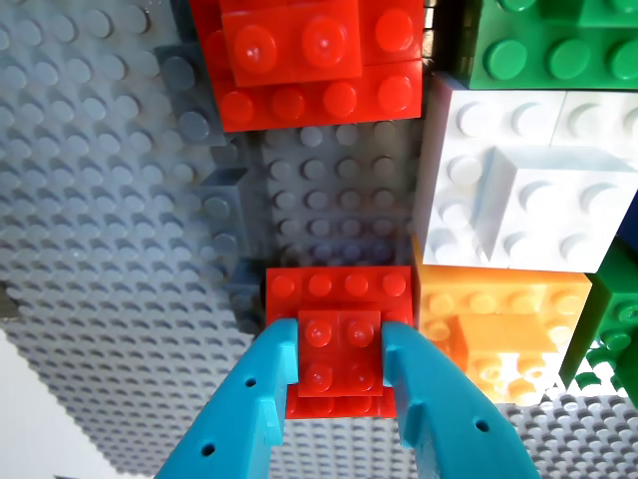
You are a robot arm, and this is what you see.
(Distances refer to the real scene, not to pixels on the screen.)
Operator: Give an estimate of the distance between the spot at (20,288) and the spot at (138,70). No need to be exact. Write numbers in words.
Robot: nine centimetres
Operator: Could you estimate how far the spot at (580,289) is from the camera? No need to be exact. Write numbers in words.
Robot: six centimetres
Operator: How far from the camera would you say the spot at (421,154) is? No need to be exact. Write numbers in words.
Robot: seven centimetres
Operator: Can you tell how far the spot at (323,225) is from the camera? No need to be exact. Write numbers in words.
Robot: nine centimetres
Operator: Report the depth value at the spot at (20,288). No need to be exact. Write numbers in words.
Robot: eleven centimetres
